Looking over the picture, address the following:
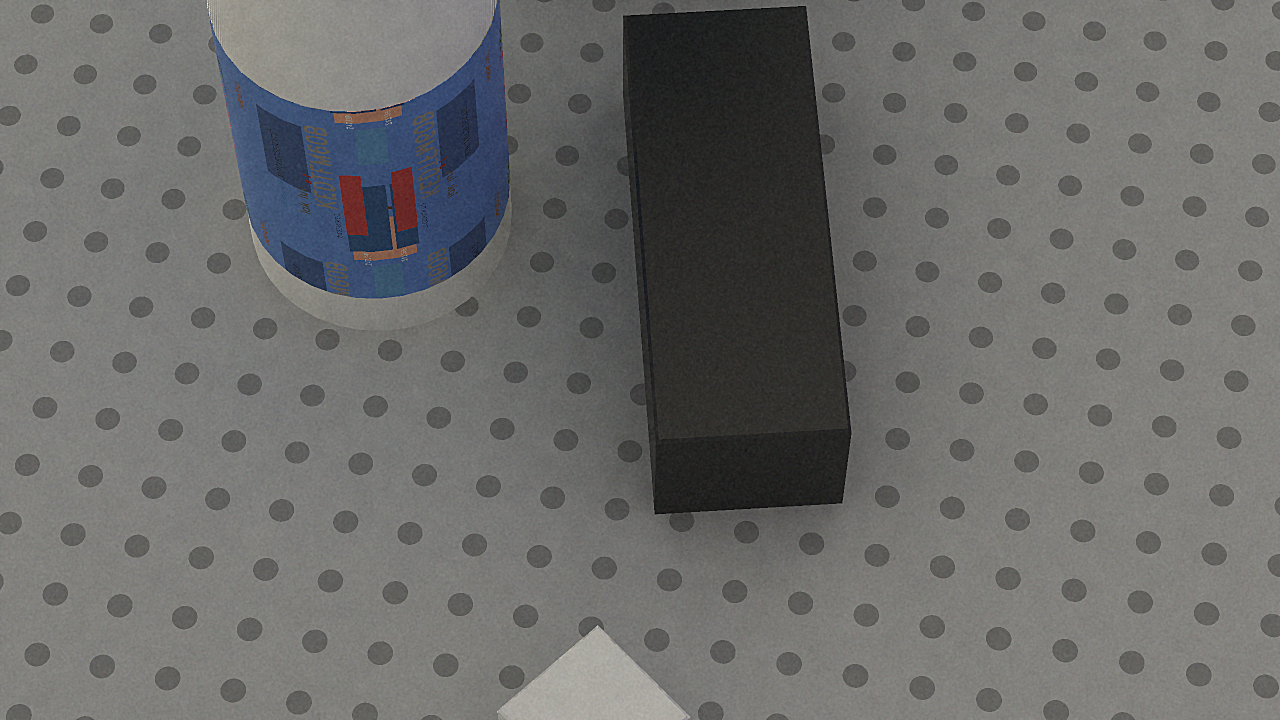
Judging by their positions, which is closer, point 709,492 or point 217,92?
point 709,492

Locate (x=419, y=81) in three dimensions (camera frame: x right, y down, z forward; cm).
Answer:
(-4.4, -5.5, 67.8)

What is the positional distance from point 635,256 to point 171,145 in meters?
0.111

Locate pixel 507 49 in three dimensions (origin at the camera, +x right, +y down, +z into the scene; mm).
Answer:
(-31, -72, 797)

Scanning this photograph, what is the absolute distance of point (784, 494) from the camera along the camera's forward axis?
736 millimetres

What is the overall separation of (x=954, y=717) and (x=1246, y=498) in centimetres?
8.3

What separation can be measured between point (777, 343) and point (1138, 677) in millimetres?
104

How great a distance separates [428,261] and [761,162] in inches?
2.96

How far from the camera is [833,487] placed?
73.4cm

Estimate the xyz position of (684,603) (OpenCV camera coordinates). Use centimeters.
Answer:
(1.0, 5.2, 73.1)

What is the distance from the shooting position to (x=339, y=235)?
2.379 feet

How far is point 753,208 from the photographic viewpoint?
2.413ft

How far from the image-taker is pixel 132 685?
722 mm

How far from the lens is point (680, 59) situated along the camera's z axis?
2.471ft

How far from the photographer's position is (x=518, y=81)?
79.3 centimetres

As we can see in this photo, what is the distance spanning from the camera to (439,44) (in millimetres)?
671

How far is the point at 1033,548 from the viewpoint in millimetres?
738

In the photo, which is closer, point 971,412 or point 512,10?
point 971,412

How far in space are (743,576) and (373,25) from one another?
0.497 ft

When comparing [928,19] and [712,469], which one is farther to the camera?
[928,19]

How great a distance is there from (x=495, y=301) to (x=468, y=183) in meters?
0.048
